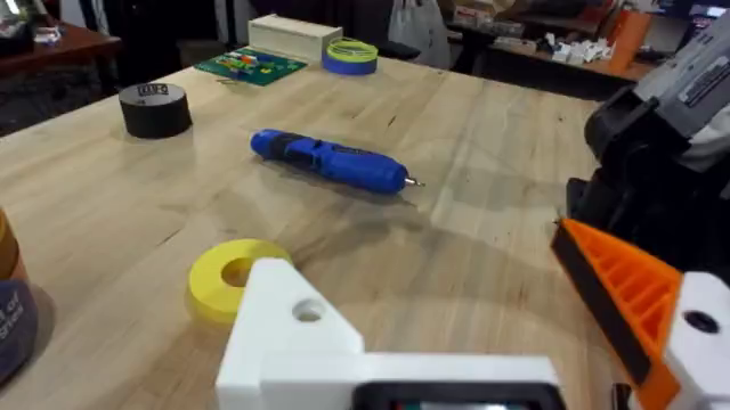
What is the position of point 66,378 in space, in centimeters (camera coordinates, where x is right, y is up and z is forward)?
(-20.3, -11.7, 28.5)

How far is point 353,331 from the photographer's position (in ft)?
0.403

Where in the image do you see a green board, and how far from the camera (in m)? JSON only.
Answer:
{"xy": [248, 65], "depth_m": 0.827}

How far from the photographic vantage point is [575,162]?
2.061 ft

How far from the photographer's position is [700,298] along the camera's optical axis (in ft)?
0.477

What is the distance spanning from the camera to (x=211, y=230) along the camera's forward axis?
0.424m

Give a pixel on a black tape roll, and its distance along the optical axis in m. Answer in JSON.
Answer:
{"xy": [154, 108], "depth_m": 0.545}

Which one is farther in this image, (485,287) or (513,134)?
(513,134)

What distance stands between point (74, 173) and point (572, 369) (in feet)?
1.806

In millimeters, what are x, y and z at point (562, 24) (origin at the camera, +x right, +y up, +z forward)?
(833, 766, 1721)

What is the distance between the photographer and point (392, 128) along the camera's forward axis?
0.665m

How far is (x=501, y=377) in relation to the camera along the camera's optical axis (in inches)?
3.79

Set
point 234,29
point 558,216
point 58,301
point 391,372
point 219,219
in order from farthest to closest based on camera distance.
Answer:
point 234,29, point 558,216, point 219,219, point 58,301, point 391,372

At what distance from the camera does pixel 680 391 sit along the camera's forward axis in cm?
12.2

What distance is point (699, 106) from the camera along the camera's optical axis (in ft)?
1.065

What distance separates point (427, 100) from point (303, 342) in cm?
70.7

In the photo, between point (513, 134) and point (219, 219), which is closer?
point (219, 219)

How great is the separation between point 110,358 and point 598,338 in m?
0.392

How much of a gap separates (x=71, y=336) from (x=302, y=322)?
0.272m
